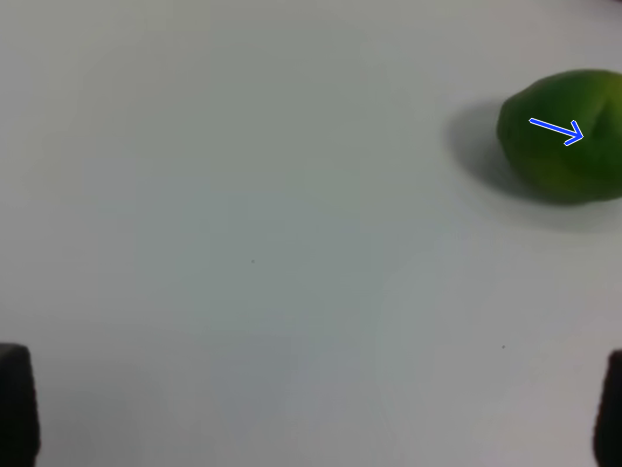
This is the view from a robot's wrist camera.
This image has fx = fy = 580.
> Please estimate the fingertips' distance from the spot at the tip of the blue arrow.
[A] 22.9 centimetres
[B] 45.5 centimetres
[A] 22.9 centimetres
